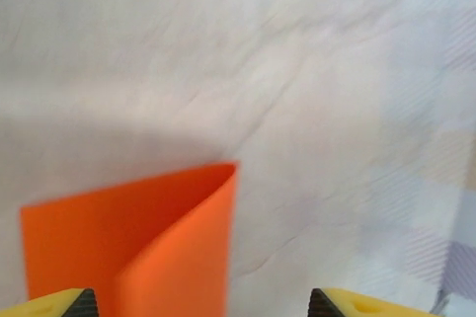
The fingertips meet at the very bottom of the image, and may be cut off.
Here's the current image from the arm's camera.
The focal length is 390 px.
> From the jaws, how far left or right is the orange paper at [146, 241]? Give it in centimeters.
2 left
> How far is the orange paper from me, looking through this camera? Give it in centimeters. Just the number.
16
